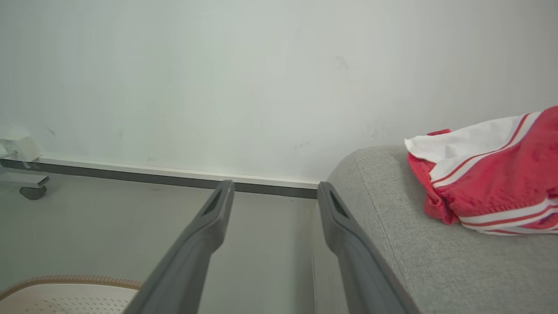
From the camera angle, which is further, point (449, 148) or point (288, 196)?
point (288, 196)

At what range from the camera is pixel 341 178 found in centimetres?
34.7

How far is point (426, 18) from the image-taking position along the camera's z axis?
430mm

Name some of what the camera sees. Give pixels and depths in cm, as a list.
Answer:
- seat (392,235): 21.6 cm

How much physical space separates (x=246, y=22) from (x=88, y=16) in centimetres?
39.0

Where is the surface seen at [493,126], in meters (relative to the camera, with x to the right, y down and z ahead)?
(0.249, -0.053, 0.230)

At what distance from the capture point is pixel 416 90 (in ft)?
1.689

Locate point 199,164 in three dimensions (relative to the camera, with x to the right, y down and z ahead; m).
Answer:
(-0.260, -0.030, 0.701)

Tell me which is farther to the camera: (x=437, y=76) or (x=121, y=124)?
(x=121, y=124)

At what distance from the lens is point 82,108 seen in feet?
2.035

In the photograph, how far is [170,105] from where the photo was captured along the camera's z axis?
23.38 inches

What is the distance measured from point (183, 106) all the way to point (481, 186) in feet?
2.097

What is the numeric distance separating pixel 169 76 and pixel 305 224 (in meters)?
0.559

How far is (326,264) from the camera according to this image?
0.993ft

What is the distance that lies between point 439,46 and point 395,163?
0.370 meters

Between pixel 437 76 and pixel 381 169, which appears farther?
pixel 437 76

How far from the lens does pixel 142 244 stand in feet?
1.833

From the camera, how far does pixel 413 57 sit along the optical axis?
1.556 feet
